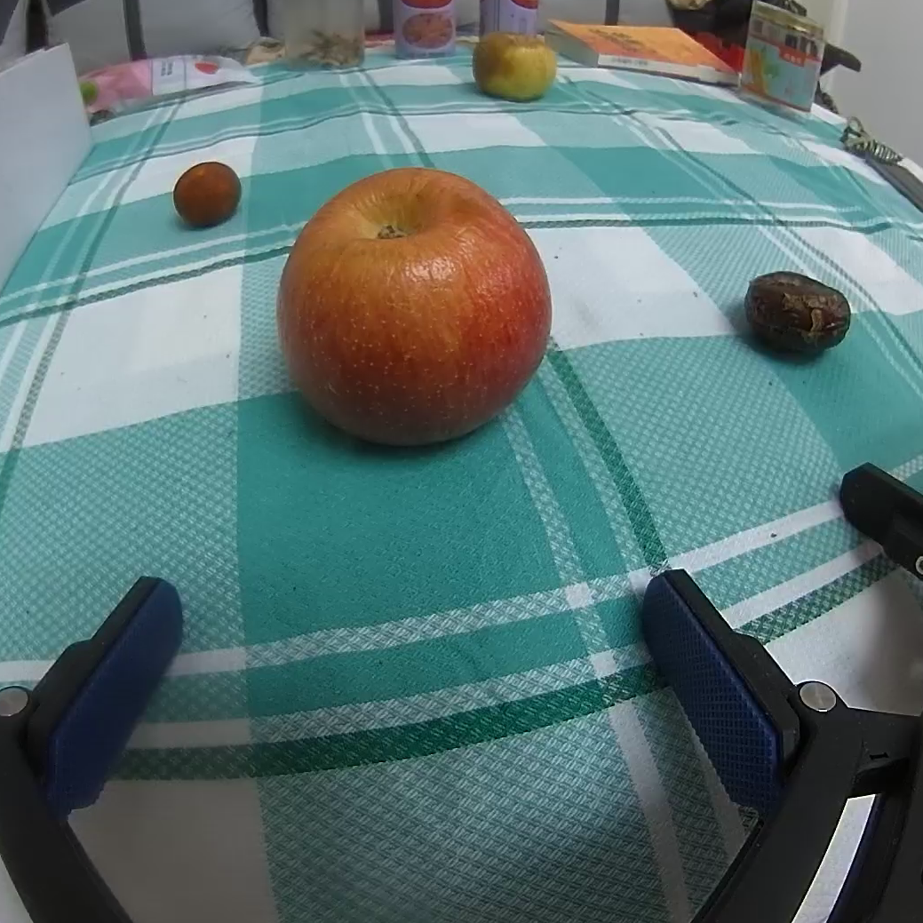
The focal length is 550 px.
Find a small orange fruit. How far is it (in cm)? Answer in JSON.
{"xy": [206, 195], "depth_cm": 21.3}
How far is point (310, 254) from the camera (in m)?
0.111
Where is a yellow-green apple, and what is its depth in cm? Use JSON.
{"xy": [513, 67], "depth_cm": 32.6}
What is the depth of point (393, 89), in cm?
37.8
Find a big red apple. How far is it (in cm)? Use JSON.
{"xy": [415, 306], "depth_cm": 10.3}
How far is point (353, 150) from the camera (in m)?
0.277
